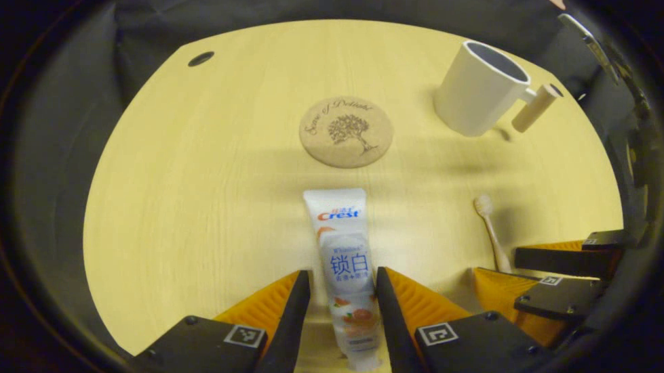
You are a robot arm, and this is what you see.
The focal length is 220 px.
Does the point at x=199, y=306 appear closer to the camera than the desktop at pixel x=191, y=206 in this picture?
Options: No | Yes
Yes
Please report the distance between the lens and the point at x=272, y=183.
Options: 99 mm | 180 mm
180 mm
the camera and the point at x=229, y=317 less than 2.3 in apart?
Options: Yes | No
No
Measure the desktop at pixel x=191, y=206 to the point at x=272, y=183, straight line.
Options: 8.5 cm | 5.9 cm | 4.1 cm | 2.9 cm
8.5 cm
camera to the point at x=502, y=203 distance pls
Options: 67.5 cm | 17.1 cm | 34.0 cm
17.1 cm
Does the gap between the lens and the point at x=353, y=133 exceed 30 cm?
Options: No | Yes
No
